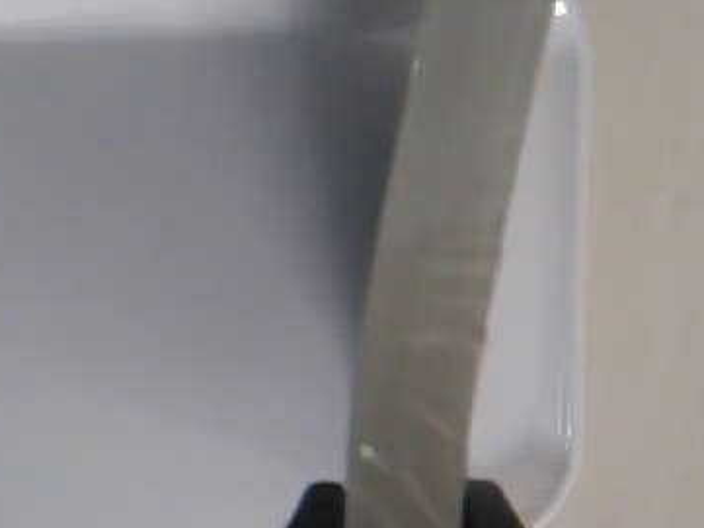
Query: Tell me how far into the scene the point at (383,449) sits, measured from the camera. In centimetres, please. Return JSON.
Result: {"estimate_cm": 8.9}
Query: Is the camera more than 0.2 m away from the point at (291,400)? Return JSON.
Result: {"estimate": true}
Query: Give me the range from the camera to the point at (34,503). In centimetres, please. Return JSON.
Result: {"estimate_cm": 24.2}
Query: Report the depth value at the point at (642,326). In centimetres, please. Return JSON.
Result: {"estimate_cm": 38.0}
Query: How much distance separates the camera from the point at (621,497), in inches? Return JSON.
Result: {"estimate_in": 15.5}
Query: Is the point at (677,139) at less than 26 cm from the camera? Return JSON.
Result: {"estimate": false}
